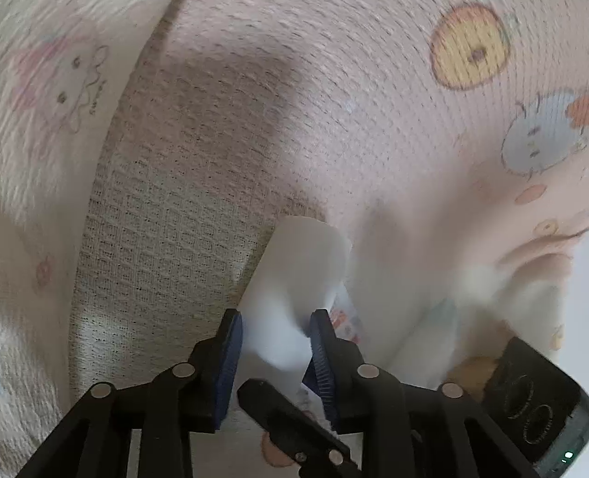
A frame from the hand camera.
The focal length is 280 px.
Pick the farther one: the surface at <495, 192> or the surface at <394, 24>. the surface at <495, 192>
Distance of the surface at <394, 412> relative to the surface at <104, 260>? In centimetres, please. 11.8 cm
For this image, determine the depth of the surface at <104, 260>. In centimetres, please. 9.7 cm
What's the distance to the surface at <69, 356> from the camera position? In centimetres, please. 8.6 cm
Farther one, the surface at <139, 270> or the surface at <210, 11>? the surface at <139, 270>
In this picture, how far from the camera is the surface at <394, 412>? In centimetres, please. 6.4 cm
